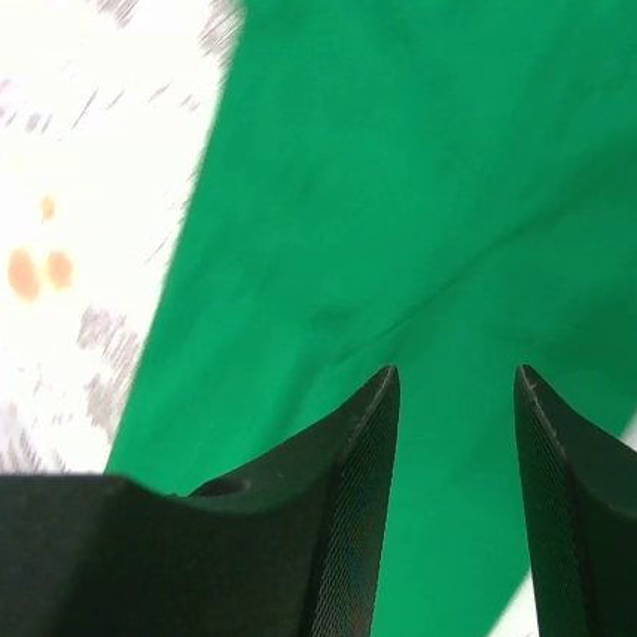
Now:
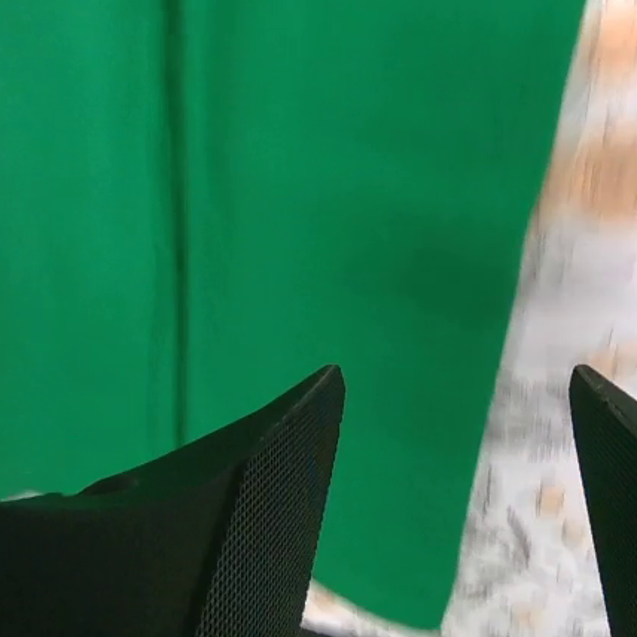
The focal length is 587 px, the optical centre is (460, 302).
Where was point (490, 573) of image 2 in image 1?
out of view
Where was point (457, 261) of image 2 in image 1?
out of view
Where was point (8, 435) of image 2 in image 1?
out of view
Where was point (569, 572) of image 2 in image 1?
out of view
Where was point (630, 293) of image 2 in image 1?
out of view
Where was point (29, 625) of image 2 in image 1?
on the gripper
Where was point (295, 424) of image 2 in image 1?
on the gripper
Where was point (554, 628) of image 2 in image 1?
out of view
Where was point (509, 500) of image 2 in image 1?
out of view
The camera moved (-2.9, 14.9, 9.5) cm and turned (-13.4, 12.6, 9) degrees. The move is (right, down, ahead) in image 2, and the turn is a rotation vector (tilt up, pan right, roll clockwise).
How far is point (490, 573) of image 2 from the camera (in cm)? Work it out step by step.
Match in image 1: out of view, so can't triangulate
Estimated depth: about 25.4 cm
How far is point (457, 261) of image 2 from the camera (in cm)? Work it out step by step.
Match in image 1: out of view, so can't triangulate
Estimated depth: about 19.8 cm
